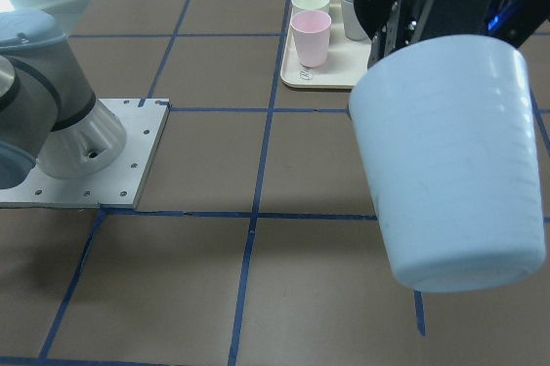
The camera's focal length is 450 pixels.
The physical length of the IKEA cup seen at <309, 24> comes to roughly 10 centimetres.
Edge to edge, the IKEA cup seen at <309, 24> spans 6 centimetres.
